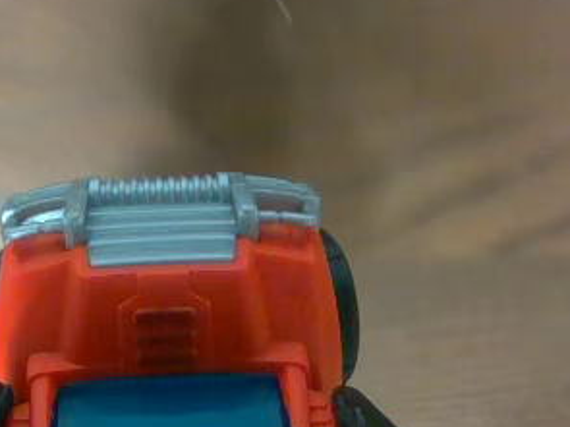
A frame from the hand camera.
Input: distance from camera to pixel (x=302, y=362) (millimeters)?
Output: 89 millimeters
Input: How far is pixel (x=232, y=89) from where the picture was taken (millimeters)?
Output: 221 millimeters
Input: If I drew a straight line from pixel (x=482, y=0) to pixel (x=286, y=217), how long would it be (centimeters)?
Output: 17 centimeters
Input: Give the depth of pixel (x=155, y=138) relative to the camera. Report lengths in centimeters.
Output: 22 centimeters
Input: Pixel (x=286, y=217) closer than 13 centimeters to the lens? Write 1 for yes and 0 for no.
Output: 1
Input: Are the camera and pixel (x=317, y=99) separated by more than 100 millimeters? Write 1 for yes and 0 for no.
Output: 1
